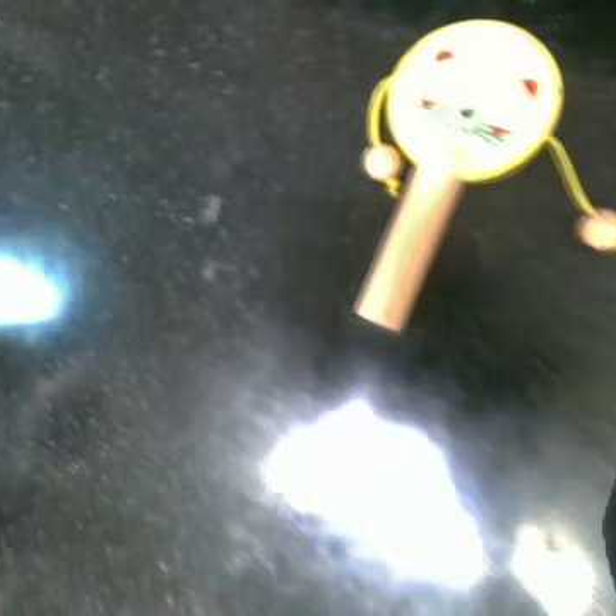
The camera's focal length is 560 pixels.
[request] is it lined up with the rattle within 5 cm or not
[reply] No.
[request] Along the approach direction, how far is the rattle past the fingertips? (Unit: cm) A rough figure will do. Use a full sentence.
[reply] The approach depth from the fingertips to the rattle is about 11 cm.
